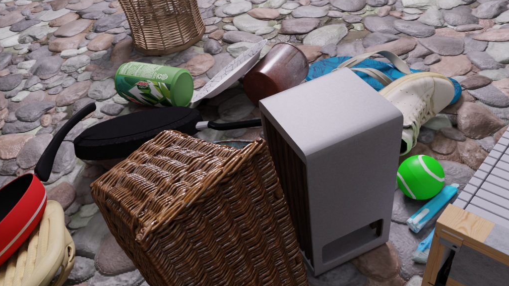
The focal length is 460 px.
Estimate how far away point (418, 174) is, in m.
0.628
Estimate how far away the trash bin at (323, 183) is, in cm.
57.5
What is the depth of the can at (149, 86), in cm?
91.9
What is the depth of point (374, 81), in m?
0.831
